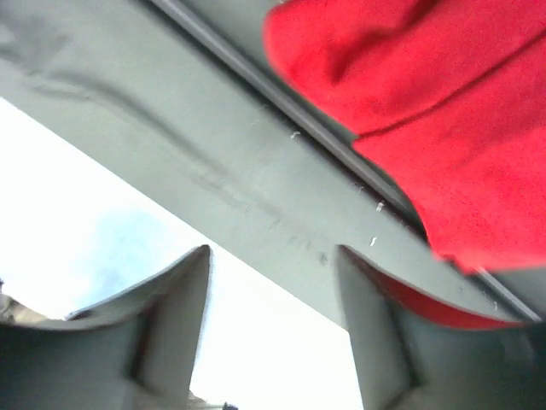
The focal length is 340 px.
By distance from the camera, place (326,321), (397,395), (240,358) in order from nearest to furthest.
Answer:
1. (397,395)
2. (326,321)
3. (240,358)

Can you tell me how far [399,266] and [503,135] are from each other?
103 millimetres

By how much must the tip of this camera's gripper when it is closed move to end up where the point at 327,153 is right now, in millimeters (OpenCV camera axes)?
(28, -48, 22)

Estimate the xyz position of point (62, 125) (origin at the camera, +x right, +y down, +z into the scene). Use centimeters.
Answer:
(-13.5, -5.3, 20.9)

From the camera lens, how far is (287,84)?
0.153 m

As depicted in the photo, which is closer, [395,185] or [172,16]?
[172,16]

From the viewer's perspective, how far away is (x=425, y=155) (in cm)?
15.1

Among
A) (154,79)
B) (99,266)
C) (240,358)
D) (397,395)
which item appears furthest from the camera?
(240,358)

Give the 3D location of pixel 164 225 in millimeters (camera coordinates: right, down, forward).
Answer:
(-86, 13, 256)

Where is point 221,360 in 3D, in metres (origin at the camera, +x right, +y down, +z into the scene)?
(-0.072, 0.198, 0.435)

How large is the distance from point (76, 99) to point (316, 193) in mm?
148

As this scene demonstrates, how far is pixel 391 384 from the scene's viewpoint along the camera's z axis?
0.249ft

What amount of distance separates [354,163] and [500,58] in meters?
0.073

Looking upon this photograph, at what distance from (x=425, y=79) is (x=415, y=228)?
0.089 m

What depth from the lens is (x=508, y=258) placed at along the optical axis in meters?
0.172

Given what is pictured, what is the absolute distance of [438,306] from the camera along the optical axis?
3.15 inches

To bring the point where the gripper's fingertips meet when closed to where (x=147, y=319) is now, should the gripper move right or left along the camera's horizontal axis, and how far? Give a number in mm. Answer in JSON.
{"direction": "left", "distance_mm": 27}

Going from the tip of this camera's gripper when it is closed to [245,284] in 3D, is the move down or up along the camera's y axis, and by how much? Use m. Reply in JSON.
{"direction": "down", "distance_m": 0.043}

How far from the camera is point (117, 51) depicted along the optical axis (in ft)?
0.536

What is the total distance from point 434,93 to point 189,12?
109mm

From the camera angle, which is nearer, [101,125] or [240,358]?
[101,125]

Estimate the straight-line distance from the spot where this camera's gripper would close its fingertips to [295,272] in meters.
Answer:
0.101

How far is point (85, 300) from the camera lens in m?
0.421

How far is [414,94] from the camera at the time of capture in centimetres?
13.4

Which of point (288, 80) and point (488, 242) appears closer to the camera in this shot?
point (288, 80)

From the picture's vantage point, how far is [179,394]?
0.314ft

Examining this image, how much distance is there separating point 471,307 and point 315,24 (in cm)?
20.1
